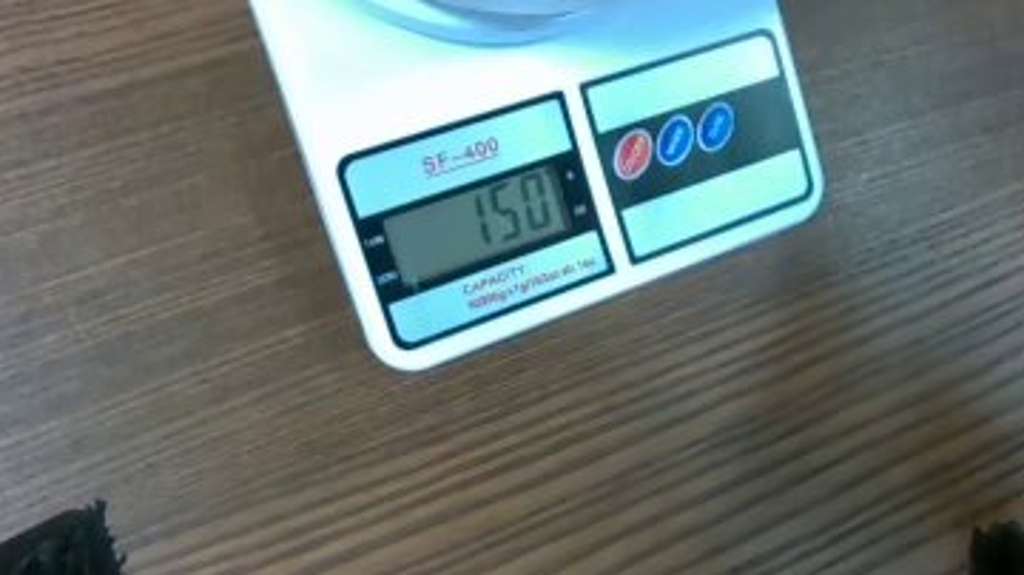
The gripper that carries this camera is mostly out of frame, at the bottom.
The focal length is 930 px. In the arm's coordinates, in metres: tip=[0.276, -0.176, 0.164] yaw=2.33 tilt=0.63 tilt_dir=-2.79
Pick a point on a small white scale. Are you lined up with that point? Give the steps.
Small white scale: at (544, 166)
Where the gripper would land if lowered vertically: (394, 424)
Error right in the picture ≈ 0.038 m
Error up in the picture ≈ 0.073 m
Picture right, in the arm's axes = (cos(yaw), sin(yaw)) = (cos(2.33), sin(2.33)) = (-0.688, 0.725)
Picture up, in the arm's axes = (-sin(yaw), cos(yaw)) = (-0.725, -0.688)
Move = error right × picture right + error up × picture up = 0.038 × (-0.688, 0.725) + 0.073 × (-0.725, -0.688) = (-0.079, -0.023) m
Target = tip + move = (0.276, -0.176) + (-0.079, -0.023) = (0.197, -0.199) m
Distance to move = √((-0.079)² + (-0.023)²) = 0.082 m
Lined up (within 0.02 m)? 0.082 ≥ 0.02, so no
